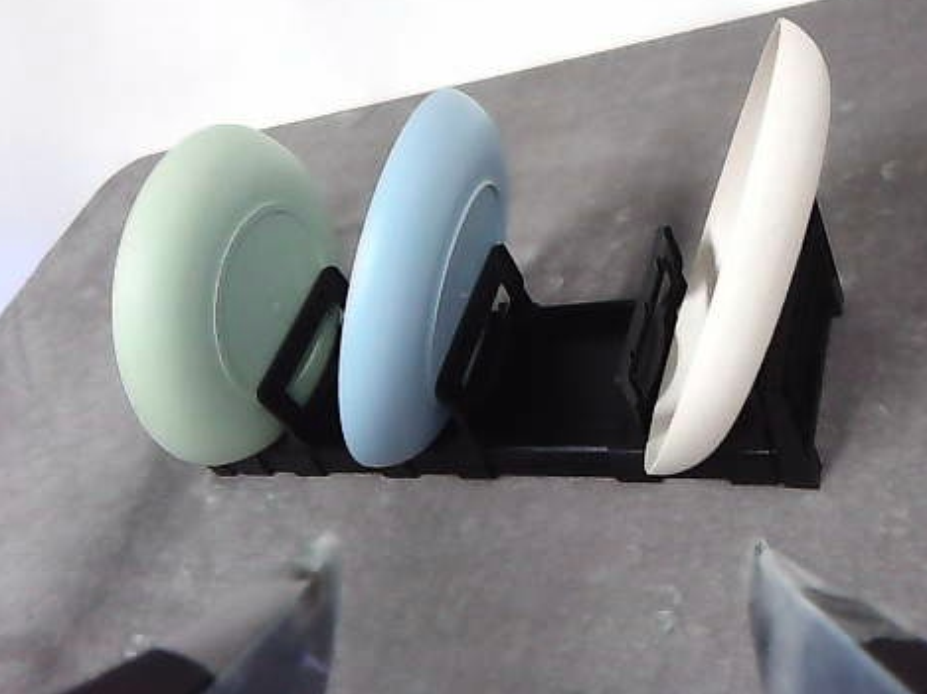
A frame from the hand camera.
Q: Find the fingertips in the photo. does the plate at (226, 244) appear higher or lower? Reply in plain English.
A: The plate at (226, 244) is higher in the photo.
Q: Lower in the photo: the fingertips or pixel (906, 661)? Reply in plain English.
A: In the photo, pixel (906, 661) appears lower than the fingertips.
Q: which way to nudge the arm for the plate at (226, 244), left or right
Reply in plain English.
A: The answer is left.
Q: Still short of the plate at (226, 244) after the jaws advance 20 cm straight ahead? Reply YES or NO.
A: YES
